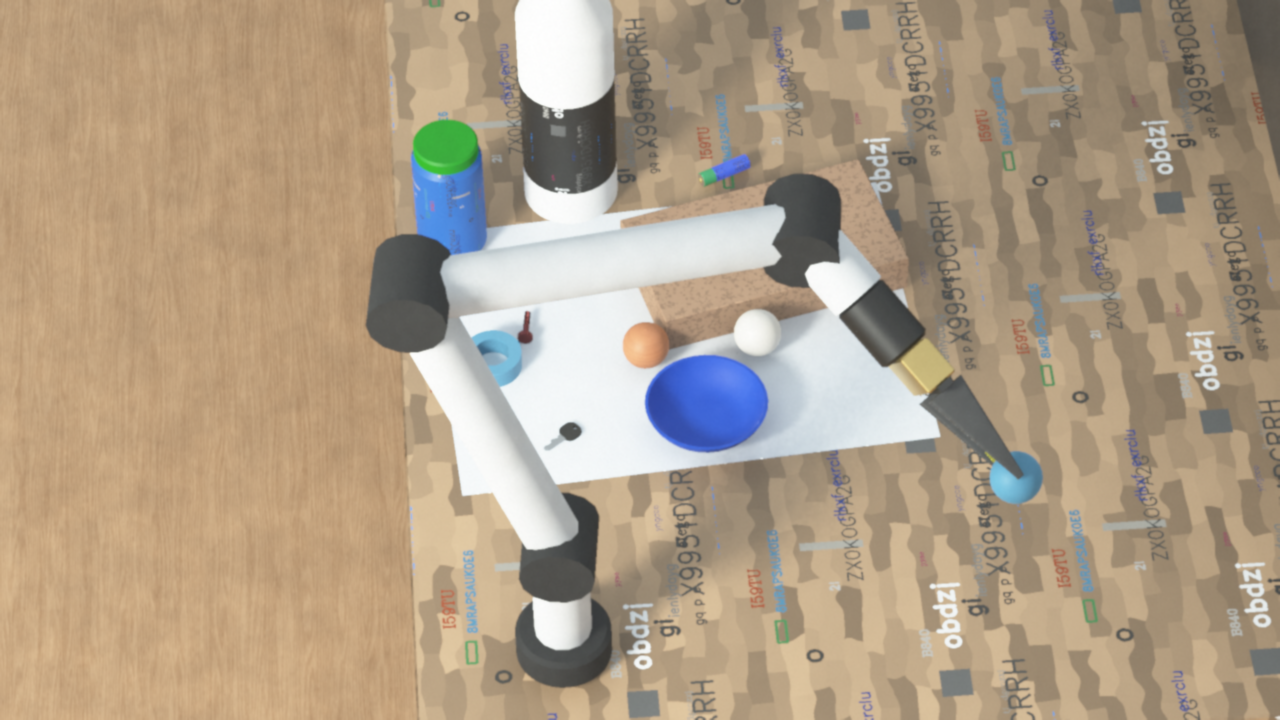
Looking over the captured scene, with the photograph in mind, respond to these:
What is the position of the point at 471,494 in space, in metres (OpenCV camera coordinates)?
(-0.150, 0.119, 3.617)

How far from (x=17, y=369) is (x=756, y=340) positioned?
1.47 meters

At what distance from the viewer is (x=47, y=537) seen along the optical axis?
15.461ft

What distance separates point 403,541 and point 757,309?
1.10 m

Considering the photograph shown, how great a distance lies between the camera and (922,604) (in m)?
3.53

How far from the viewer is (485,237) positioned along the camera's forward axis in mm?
3800

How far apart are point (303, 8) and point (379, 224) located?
396 mm

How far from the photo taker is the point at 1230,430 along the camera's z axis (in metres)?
3.65

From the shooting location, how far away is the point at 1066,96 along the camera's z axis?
3.92 metres

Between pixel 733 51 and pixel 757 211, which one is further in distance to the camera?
pixel 733 51

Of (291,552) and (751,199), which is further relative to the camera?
(291,552)

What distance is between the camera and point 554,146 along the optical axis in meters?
3.75

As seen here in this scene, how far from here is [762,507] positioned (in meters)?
3.60

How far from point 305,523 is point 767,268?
1.55 meters

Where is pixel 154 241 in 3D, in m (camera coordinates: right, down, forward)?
(-0.597, -0.146, 5.010)

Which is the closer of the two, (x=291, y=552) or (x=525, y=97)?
(x=525, y=97)

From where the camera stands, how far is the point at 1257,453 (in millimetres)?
3635
